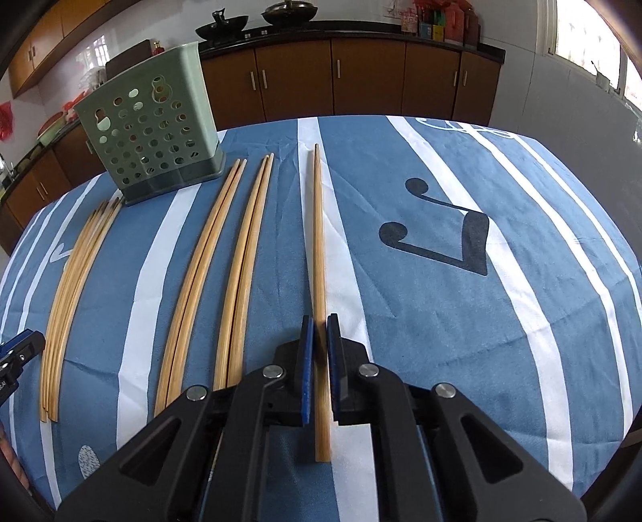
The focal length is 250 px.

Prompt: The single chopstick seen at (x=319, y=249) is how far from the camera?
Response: 6.1 in

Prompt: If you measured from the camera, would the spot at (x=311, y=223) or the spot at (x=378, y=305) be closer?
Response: The spot at (x=378, y=305)

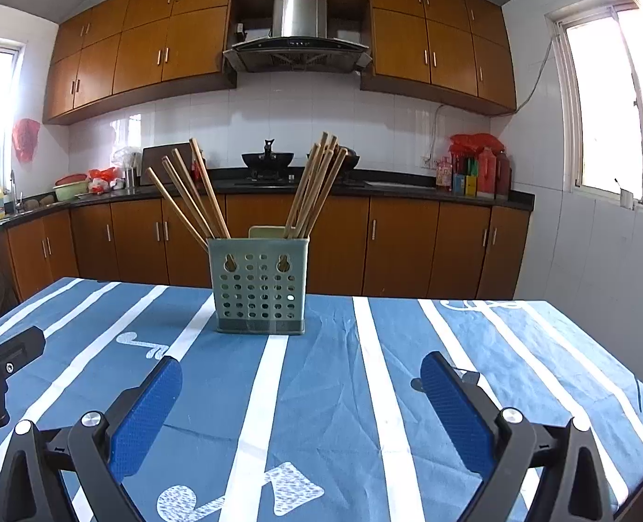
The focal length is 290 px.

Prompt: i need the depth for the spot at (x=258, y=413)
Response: 9.8 in

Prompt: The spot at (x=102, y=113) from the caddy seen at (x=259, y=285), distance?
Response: 93.6 in

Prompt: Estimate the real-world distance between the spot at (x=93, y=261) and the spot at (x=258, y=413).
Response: 71.6 in

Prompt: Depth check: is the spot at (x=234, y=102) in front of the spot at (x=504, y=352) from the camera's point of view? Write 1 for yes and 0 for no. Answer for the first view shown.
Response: 0

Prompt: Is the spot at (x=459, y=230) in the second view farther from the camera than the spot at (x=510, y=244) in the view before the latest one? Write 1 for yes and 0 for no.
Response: 1

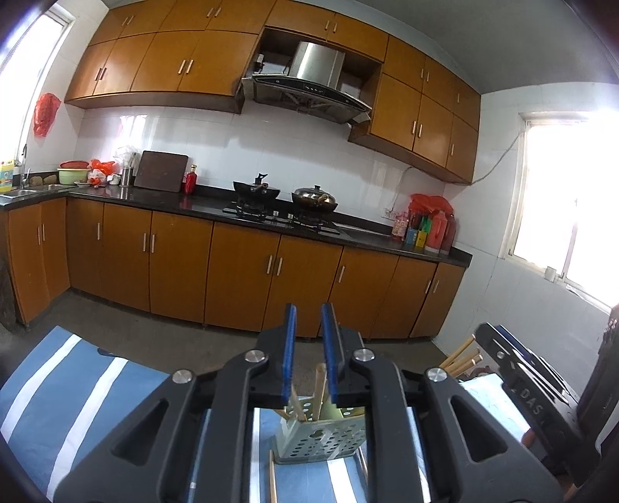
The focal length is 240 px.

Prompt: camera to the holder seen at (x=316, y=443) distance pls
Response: 8.7 in

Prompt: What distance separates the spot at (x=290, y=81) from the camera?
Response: 44.0 in

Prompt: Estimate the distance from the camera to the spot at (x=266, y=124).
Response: 61.4 in

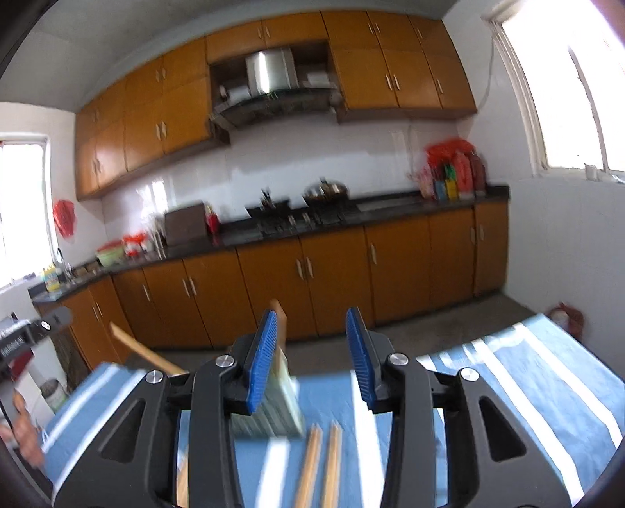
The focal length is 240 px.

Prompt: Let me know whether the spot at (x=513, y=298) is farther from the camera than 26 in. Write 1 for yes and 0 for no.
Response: 1

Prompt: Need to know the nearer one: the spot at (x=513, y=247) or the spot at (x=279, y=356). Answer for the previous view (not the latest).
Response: The spot at (x=279, y=356)

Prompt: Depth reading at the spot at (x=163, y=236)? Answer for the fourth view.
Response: 70.9 in

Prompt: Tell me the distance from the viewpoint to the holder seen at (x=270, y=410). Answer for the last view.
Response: 10.4 in

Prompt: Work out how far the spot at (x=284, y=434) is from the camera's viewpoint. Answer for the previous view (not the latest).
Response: 8.8 in

